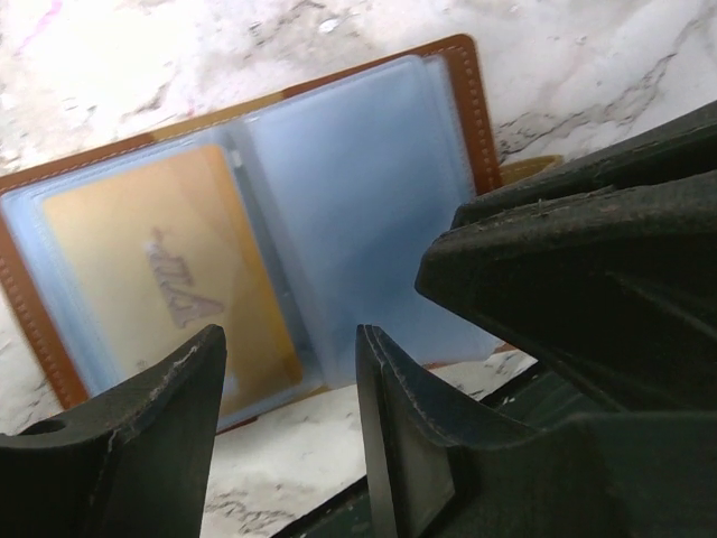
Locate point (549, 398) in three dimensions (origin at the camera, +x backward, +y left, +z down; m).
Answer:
(-0.211, -0.080, 0.055)

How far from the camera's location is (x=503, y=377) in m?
0.203

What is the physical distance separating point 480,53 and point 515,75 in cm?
1.6

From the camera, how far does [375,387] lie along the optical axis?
108 mm

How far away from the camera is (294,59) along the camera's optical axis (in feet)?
0.505

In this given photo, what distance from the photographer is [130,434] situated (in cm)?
6.7

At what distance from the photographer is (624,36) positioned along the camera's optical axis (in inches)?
7.32

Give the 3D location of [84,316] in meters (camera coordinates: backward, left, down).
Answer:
(-0.143, 0.085, 0.015)

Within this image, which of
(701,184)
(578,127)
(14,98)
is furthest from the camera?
(578,127)

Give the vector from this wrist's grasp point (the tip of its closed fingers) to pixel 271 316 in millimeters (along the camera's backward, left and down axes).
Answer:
(-12, 9, -5)

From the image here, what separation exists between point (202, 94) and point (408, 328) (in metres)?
0.101

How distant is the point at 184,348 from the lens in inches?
4.58

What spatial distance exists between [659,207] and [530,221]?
20 mm

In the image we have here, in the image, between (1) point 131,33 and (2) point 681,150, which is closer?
(2) point 681,150

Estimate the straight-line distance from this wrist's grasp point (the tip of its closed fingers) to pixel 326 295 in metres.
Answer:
0.019

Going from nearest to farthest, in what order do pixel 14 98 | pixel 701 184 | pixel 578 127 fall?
pixel 701 184 < pixel 14 98 < pixel 578 127

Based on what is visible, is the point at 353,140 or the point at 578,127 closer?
the point at 353,140

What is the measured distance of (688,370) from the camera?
79 mm

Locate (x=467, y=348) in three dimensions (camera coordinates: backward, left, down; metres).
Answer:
(-0.176, -0.038, 0.028)

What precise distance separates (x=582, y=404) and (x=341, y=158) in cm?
15.5

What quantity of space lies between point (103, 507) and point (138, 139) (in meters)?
0.116

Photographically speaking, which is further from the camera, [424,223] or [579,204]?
[424,223]

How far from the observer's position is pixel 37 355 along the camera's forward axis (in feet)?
0.482

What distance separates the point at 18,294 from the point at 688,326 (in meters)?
0.168

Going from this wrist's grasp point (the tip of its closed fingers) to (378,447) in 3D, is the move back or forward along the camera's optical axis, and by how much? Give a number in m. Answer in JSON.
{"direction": "back", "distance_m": 0.040}

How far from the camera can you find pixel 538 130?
7.23 inches

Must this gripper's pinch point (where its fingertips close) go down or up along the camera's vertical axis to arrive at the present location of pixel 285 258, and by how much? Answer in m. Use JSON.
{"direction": "up", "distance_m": 0.024}
